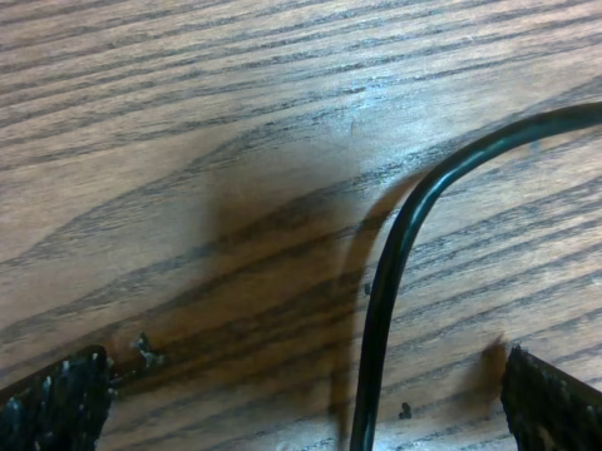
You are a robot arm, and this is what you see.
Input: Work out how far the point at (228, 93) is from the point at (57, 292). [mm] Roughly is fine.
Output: Best guess: 63 millimetres.
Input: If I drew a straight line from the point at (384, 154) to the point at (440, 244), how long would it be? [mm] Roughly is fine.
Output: About 25 millimetres.
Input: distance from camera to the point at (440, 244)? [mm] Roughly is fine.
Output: The point at (440, 244) sits about 97 millimetres away.
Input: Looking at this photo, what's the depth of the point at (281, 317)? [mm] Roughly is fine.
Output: Approximately 98 millimetres.
